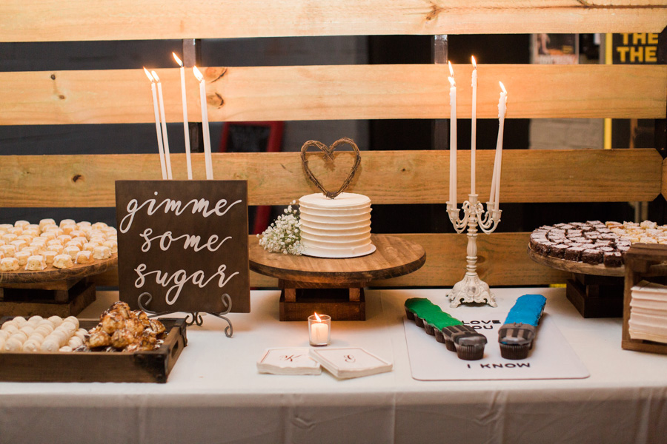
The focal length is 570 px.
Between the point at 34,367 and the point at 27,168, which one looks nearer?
the point at 34,367

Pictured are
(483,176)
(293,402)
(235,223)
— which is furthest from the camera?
(483,176)

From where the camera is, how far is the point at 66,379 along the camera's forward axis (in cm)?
149

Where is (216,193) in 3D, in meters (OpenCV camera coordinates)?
(-0.37, -0.09, 1.77)

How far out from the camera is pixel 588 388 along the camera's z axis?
146 centimetres

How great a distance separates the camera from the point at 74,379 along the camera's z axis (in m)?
1.49

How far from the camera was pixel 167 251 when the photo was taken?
181cm

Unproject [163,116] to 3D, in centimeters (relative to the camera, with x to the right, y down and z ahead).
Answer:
(-57, -36, 191)

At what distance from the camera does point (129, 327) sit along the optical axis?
1553mm

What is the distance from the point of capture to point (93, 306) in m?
2.15

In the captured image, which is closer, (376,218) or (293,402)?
(293,402)

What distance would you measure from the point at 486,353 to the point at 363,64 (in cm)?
136

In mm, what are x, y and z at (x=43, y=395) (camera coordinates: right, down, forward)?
(-738, 442, 1440)

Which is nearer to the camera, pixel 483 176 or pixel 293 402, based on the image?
pixel 293 402

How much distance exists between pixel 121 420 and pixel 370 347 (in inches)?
28.5

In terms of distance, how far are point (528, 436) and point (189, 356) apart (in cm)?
97

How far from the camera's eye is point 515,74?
2240mm

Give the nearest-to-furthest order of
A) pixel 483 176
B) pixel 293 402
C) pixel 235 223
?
pixel 293 402
pixel 235 223
pixel 483 176

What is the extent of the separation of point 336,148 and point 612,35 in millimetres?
1320

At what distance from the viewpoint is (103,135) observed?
8.38ft

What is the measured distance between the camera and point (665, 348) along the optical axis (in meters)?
1.62

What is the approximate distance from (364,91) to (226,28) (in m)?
0.60

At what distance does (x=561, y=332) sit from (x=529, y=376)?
1.33 feet
